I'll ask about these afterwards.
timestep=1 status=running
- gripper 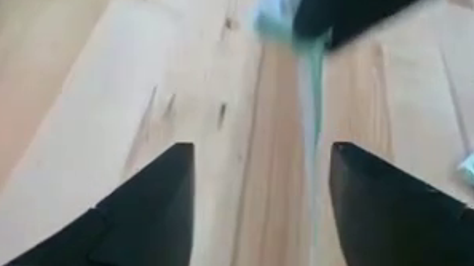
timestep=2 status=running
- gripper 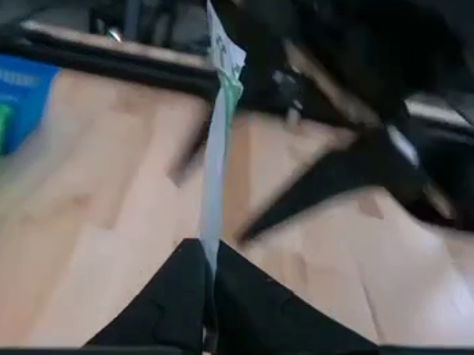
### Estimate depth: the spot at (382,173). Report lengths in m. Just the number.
0.191

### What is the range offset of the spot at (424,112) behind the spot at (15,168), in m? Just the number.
0.349

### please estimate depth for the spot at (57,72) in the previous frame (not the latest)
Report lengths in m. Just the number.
0.257

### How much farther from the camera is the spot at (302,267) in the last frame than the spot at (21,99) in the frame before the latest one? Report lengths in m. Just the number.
0.113

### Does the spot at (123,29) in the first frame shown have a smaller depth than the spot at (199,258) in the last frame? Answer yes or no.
no

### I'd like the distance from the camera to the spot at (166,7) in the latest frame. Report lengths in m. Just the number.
2.642

